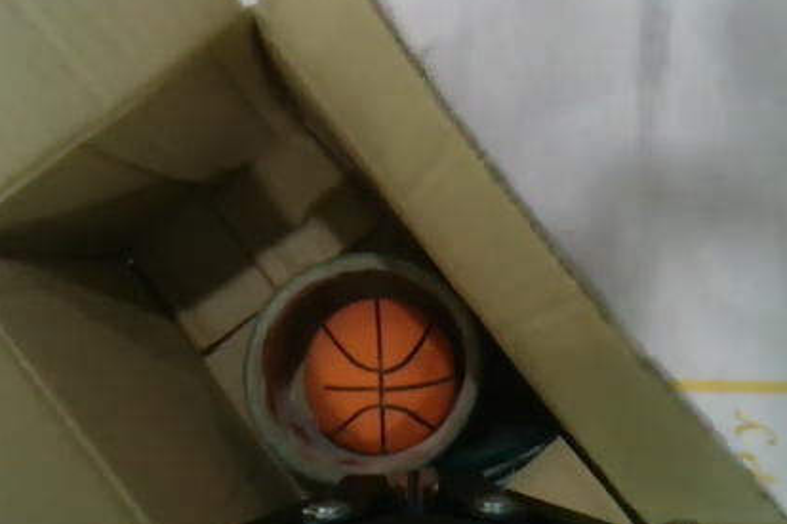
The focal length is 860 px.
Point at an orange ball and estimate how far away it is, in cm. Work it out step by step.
Position in the image: (382, 382)
Opposite edges: (363, 299), (396, 452)
Size in the image = √((396 - 363)² + (452 - 299)²) = 157 px
True size ≈ 5.7 cm
Depth = focal length × true size / size in the image = 860 × 5.7 / 157 = 31.2 cm
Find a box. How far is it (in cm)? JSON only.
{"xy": [128, 134], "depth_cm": 25.1}
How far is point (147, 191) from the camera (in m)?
0.308
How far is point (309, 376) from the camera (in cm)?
32.0
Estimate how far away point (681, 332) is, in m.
0.368
